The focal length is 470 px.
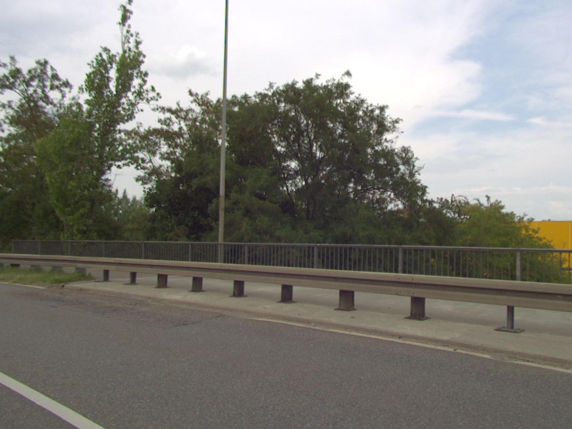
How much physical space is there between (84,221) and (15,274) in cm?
623

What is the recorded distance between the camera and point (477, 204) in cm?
3019

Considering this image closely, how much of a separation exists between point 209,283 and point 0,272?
808 cm

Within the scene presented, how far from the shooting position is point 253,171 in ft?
58.9

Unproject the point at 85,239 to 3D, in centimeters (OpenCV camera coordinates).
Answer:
(-765, 94, 1883)

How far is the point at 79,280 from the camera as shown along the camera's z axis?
1298 cm

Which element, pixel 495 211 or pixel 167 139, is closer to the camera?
pixel 167 139

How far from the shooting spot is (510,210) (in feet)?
109

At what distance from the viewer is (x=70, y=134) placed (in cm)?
1924

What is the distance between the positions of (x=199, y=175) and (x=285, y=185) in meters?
3.45

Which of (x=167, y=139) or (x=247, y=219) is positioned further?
(x=167, y=139)

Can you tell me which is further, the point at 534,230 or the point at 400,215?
the point at 534,230

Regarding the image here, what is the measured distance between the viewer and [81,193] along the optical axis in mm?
20224

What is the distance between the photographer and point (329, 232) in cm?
1733

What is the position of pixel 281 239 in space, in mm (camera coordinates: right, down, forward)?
(-122, 751, 14767)

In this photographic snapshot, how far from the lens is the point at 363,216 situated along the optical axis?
50.7ft

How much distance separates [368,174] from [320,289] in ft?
26.4

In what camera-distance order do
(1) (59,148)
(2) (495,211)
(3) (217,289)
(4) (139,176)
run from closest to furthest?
1. (3) (217,289)
2. (1) (59,148)
3. (4) (139,176)
4. (2) (495,211)

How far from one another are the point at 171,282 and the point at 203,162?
7.23 meters

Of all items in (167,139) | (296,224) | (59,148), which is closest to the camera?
(296,224)

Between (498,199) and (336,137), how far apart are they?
18660mm

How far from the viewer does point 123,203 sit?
61.4m

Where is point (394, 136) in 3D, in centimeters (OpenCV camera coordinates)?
(523, -366, 2263)
